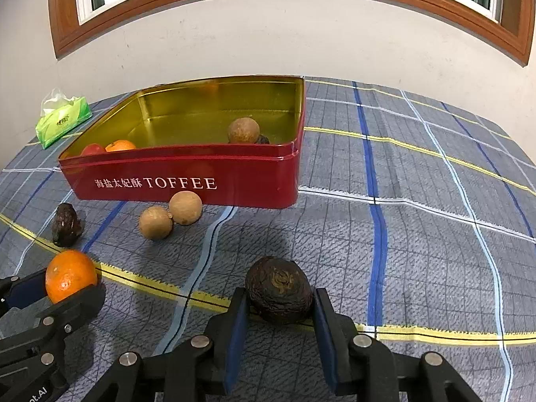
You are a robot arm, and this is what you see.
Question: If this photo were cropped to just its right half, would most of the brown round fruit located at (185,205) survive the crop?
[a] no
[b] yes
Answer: a

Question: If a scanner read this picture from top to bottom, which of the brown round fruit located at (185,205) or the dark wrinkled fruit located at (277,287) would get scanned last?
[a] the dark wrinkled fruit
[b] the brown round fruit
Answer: a

